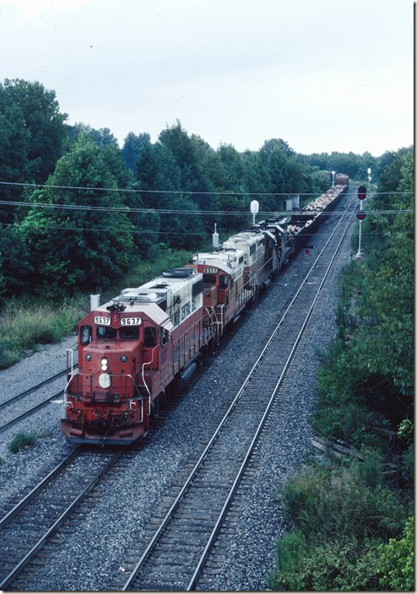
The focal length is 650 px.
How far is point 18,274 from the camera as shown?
34531 mm

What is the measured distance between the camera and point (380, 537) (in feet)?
40.5

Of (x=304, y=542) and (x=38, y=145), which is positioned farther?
(x=38, y=145)

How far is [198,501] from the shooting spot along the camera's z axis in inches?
563

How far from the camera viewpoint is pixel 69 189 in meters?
36.5

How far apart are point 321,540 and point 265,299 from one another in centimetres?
2582

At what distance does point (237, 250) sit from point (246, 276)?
1.39 m

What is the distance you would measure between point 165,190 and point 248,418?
109 feet

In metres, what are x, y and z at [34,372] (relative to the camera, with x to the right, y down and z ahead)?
(-6.60, 2.86, 24.66)

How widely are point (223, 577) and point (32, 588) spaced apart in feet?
10.7

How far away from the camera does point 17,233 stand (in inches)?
1373

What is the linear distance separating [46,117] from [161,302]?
4197 centimetres

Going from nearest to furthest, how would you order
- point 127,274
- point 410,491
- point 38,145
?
point 410,491 → point 127,274 → point 38,145

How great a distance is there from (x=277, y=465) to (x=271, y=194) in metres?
62.6

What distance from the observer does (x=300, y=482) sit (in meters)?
13.9

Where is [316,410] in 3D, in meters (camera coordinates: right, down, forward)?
(3.32, 3.50, 20.08)

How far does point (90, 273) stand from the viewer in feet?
121

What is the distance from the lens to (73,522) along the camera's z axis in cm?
1334

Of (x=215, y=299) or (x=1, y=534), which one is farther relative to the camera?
(x=215, y=299)

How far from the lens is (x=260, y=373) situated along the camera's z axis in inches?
941

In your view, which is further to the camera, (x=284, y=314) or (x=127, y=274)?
(x=127, y=274)

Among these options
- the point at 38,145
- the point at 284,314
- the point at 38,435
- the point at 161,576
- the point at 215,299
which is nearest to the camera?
the point at 161,576

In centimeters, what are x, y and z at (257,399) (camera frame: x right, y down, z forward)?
(160, 332, 2109)
